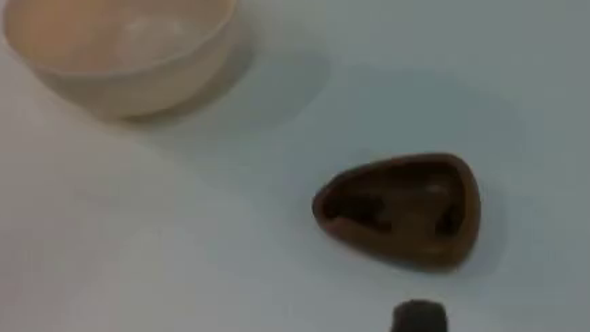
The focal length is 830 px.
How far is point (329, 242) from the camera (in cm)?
47.6
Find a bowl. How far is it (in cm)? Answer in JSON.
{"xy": [121, 21], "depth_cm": 58.8}
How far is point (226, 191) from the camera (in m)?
0.504
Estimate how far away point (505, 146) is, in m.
0.523
